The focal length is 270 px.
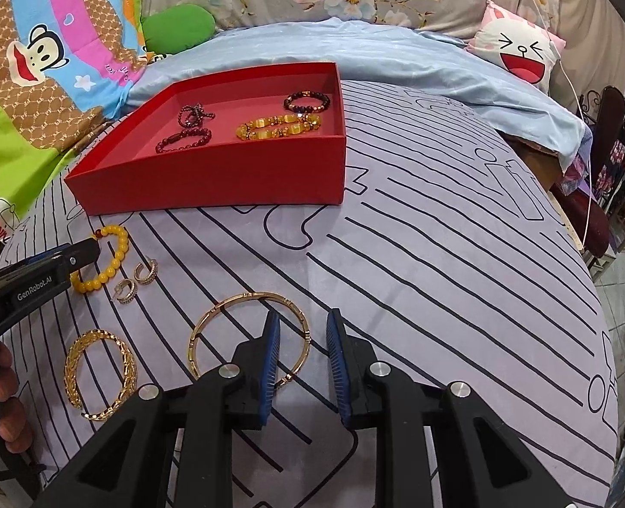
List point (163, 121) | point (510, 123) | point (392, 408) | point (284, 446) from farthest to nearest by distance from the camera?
point (510, 123) > point (163, 121) > point (284, 446) > point (392, 408)

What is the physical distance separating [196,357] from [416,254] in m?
0.13

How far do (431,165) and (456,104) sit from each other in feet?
0.80

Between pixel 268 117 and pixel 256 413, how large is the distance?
27.3 centimetres

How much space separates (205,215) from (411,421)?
17.4 cm

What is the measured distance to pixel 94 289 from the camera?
0.14 metres

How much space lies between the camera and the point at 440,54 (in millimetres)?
528

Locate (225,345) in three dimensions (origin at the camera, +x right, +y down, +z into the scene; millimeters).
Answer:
(-43, 45, 122)

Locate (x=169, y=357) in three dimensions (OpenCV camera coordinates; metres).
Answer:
(-0.074, 0.054, 0.117)

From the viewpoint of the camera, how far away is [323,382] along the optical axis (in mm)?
109

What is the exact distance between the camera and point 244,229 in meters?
0.17

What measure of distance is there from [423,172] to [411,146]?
0.138 feet

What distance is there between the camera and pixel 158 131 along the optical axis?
0.936ft

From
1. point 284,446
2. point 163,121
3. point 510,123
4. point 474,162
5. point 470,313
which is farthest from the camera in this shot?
point 510,123

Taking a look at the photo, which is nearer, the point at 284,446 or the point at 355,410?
the point at 355,410

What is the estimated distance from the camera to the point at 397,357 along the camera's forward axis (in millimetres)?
114

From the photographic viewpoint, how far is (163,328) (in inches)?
5.00

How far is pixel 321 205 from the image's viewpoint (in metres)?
0.18

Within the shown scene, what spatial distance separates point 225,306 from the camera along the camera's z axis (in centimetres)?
13.5

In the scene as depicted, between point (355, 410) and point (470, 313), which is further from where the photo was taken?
point (470, 313)

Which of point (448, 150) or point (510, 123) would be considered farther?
point (510, 123)

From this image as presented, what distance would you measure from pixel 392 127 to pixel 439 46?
2.741 ft

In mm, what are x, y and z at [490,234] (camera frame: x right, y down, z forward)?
(124, -14, 156)
